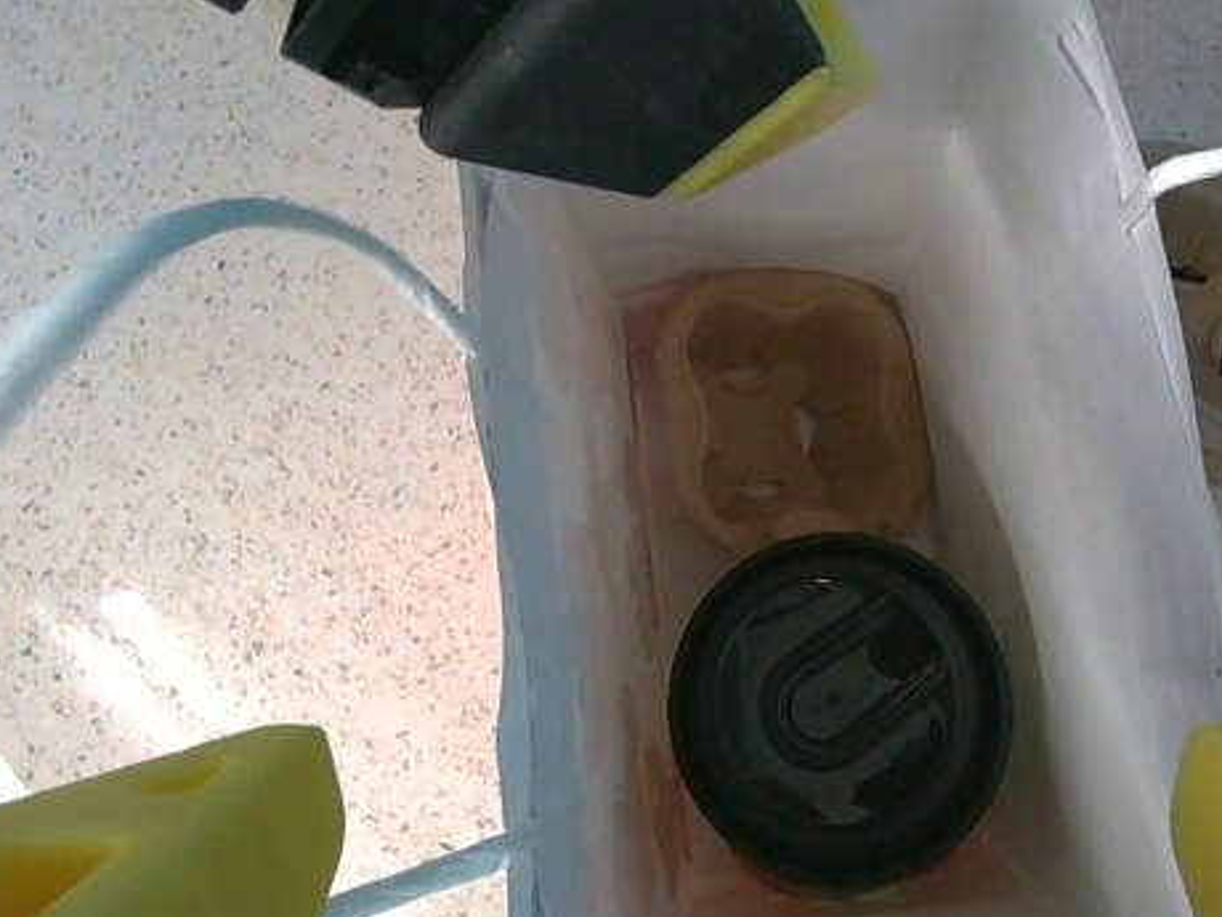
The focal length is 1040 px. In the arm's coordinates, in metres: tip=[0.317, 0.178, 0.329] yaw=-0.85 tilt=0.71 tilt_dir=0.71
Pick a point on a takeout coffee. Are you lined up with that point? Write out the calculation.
Takeout coffee: pixel (843, 711)
Going straight down, the gripper lands at: (746, 701)
Error right in the picture ≈ 0.024 m
Error up in the picture ≈ -0.003 m
Picture right, in the arm's axes = (cos(yaw), sin(yaw)) = (cos(-0.85), sin(-0.85)) = (0.660, -0.751)
Picture up, in the arm's axes = (-sin(yaw), cos(yaw)) = (0.751, 0.660)
Move = error right · picture right + error up · picture up = 0.024 · (0.660, -0.751) + (-0.003) · (0.751, 0.660) = (0.014, -0.020) m
New position = tip + move = (0.317, 0.178) + (0.014, -0.020) = (0.331, 0.158) m
Length of the move = √(0.014² + (-0.020)²) = 0.024 m
Lined up (within 0.02 m)? 0.024 ≥ 0.02, so no
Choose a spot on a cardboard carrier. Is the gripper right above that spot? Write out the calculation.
Cardboard carrier: pixel (779, 402)
Going straight down, the gripper lands at: (746, 701)
Error right in the picture ≈ 0.014 m
Error up in the picture ≈ 0.109 m
Picture right, in the arm's axes = (cos(yaw), sin(yaw)) = (cos(-0.85), sin(-0.85)) = (0.660, -0.751)
Picture up, in the arm's axes = (-sin(yaw), cos(yaw)) = (0.751, 0.660)
Move = error right · picture right + error up · picture up = 0.014 · (0.660, -0.751) + 0.109 · (0.751, 0.660) = (0.091, 0.061) m
New position = tip + move = (0.317, 0.178) + (0.091, 0.061) = (0.408, 0.239) m
Length of the move = √(0.091² + 0.061²) = 0.110 m
Lined up (within 0.02 m)? 0.110 ≥ 0.02, so no
